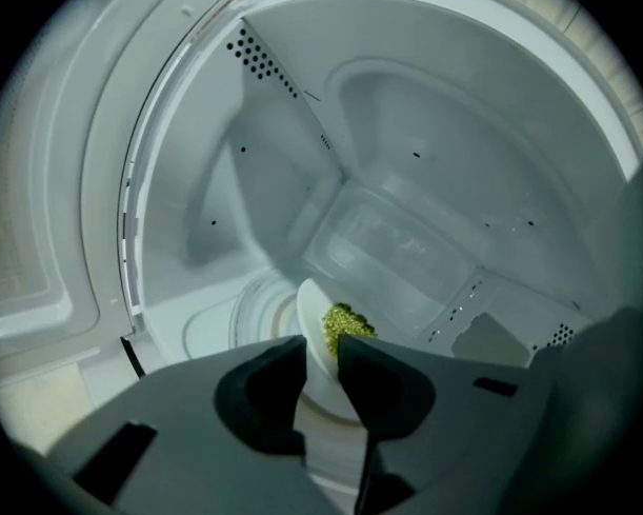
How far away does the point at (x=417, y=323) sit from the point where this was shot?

248 mm

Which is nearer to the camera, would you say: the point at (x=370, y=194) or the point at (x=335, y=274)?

the point at (x=370, y=194)

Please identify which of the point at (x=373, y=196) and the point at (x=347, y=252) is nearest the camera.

the point at (x=373, y=196)

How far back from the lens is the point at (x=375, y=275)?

263 mm

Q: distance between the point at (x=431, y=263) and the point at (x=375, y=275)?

98 mm

